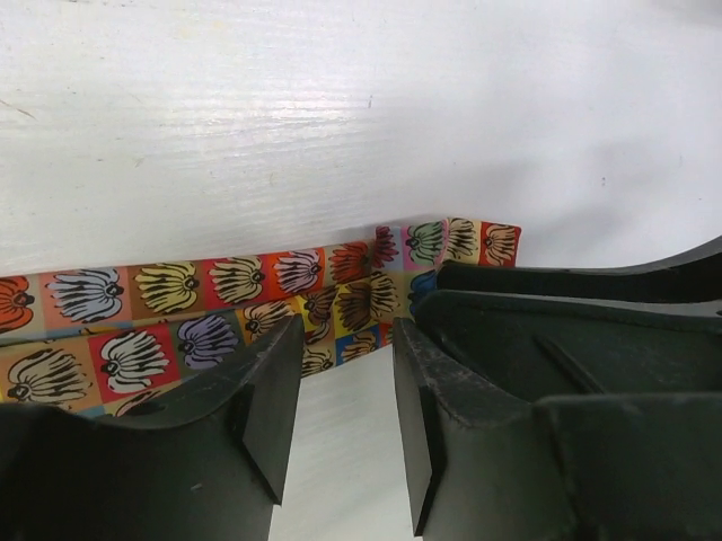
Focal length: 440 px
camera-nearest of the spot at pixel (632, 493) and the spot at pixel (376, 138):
The spot at pixel (632, 493)
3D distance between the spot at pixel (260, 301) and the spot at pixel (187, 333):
1.1 in
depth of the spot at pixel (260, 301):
6.3 in
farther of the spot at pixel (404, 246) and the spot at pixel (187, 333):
The spot at pixel (404, 246)
